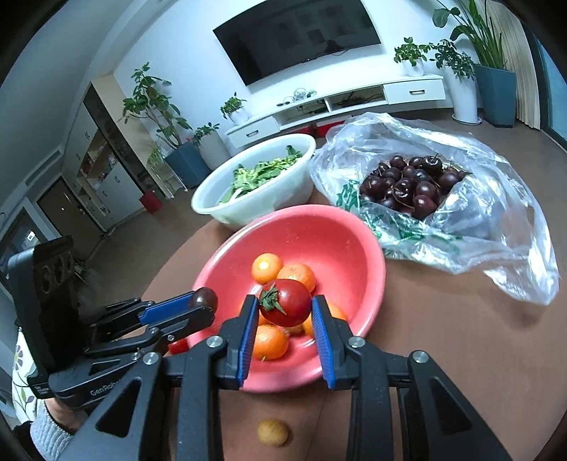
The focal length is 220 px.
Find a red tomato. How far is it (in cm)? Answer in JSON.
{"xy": [289, 307], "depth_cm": 10.9}
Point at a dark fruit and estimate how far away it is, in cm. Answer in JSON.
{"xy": [205, 297], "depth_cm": 16.2}
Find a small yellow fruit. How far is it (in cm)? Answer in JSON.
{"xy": [272, 433], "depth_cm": 12.4}
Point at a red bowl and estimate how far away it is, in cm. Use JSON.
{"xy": [337, 241], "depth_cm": 22.2}
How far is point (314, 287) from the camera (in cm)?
23.0
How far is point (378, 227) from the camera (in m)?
0.20
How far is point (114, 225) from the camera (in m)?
3.80
